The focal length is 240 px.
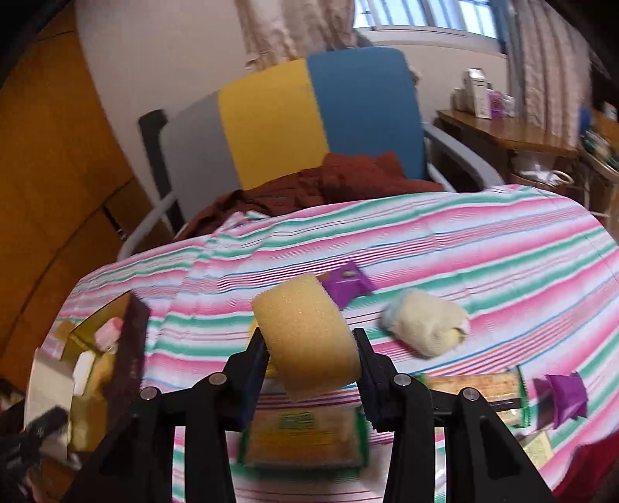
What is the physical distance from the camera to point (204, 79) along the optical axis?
2.716 feet

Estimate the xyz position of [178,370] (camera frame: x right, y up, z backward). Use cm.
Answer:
(-16.6, -12.8, -25.4)

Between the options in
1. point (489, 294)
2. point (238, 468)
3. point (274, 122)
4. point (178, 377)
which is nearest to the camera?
point (238, 468)

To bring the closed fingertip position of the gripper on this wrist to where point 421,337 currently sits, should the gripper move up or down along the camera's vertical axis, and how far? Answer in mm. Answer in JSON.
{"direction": "down", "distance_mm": 22}

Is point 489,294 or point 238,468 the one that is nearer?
point 238,468

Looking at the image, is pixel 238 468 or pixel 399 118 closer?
pixel 238 468

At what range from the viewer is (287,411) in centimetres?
18.3

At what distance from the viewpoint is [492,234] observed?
0.912 ft

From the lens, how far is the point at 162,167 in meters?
1.015

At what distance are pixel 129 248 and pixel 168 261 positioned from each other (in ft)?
1.589

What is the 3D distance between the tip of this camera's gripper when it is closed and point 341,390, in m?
0.112

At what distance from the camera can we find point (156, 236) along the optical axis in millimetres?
1367

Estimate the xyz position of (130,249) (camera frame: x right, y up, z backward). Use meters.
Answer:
(-0.700, 0.086, -0.743)

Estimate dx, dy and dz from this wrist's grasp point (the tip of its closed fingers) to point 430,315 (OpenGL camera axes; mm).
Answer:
(109, -3, -63)

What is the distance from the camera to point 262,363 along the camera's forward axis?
9.4cm

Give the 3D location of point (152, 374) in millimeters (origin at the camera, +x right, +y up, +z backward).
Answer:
(-210, -140, -250)

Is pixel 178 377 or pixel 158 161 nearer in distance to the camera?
pixel 178 377

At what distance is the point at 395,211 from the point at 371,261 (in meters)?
0.117

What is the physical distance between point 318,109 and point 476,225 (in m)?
0.713

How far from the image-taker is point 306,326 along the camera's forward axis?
0.329 ft

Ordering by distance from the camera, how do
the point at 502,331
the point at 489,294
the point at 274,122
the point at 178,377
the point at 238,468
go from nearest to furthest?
the point at 238,468 → the point at 502,331 → the point at 489,294 → the point at 178,377 → the point at 274,122

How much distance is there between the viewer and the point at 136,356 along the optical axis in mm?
267

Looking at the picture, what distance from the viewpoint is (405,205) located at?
0.365 metres

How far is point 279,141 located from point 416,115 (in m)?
0.538

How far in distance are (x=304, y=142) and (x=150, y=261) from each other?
0.670 m

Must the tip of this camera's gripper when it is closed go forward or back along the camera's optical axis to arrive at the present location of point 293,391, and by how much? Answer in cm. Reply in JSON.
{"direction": "back", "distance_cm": 3.1}

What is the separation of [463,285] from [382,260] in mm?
114
